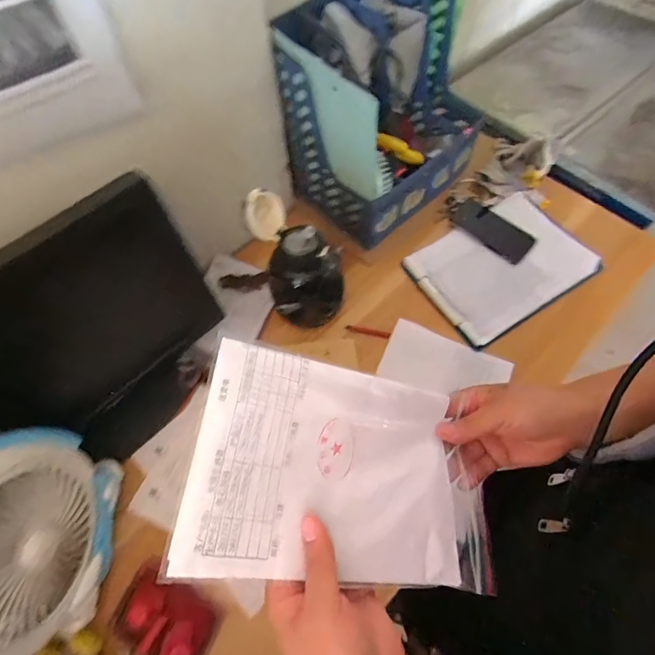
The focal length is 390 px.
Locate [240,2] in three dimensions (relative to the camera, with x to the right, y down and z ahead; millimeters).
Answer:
(-107, -402, 478)

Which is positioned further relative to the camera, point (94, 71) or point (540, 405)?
point (94, 71)

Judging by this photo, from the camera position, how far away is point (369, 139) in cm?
57.6

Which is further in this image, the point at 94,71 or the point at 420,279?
the point at 420,279

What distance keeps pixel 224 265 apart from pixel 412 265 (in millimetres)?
363

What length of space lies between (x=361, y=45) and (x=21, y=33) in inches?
18.77

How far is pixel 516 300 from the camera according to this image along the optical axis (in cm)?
71.6

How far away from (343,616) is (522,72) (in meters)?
1.339

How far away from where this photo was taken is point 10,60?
0.339 metres

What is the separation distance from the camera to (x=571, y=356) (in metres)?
1.023

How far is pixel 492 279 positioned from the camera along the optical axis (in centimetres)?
74.0

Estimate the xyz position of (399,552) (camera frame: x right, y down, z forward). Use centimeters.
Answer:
(5.4, 17.0, 29.2)

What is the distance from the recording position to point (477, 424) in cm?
34.0

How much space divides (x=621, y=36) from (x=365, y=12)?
108.2cm

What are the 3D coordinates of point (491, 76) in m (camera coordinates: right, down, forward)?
(0.450, -0.690, 1.063)

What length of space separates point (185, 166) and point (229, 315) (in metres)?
0.284

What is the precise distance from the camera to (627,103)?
0.976 meters

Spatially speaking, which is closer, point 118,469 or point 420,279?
point 118,469

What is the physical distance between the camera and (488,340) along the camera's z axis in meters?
0.675

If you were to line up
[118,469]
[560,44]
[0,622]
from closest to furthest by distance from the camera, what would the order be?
[0,622] → [118,469] → [560,44]

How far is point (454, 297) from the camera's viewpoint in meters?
0.719

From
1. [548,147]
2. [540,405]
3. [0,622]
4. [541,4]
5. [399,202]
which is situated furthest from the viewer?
[541,4]

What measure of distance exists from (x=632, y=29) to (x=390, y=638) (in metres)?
1.734
